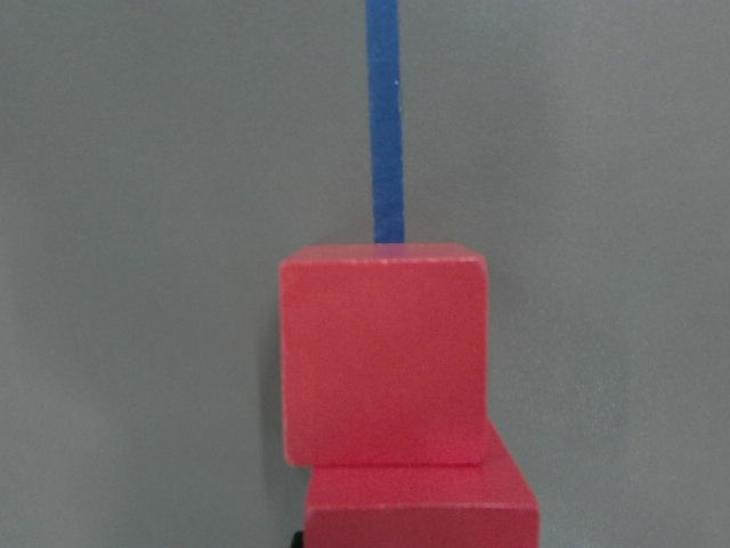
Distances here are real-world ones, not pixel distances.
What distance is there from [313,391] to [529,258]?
8.6 cm

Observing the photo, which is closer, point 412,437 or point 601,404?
point 412,437

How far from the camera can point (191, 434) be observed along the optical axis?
182 millimetres

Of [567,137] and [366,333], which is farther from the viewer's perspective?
[567,137]

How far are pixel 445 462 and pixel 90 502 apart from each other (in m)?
0.137

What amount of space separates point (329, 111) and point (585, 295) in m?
0.101

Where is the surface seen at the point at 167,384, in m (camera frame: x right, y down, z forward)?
(-0.068, 0.038, 0.180)

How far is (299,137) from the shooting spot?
0.167m

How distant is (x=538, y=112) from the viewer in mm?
163

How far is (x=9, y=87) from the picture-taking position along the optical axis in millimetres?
168

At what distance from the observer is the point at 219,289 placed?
0.174m

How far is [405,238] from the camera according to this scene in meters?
0.170

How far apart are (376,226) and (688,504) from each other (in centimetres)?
14.3

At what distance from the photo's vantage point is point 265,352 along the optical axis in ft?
0.580

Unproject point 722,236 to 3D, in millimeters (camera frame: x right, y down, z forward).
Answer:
(114, -11, 167)

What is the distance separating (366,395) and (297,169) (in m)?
0.079

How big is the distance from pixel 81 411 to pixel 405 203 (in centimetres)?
13.2

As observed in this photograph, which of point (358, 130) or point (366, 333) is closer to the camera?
point (366, 333)

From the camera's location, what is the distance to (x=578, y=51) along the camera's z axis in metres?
0.161

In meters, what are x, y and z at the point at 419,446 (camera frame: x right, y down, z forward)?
(0.013, 0.042, 0.125)

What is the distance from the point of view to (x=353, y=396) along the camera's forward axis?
12.4 centimetres
